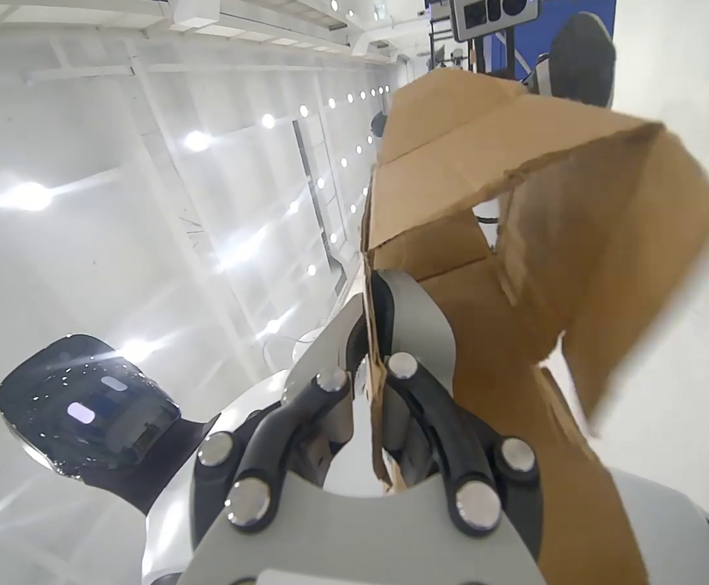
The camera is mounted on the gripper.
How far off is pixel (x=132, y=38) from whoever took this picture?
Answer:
roughly 3.12 m
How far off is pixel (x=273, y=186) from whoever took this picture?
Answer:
roughly 4.88 m
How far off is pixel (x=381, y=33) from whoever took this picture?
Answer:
roughly 5.74 m
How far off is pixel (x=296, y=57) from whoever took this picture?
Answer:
roughly 5.29 m
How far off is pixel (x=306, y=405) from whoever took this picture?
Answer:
roughly 0.08 m
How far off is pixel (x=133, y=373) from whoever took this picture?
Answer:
roughly 0.46 m
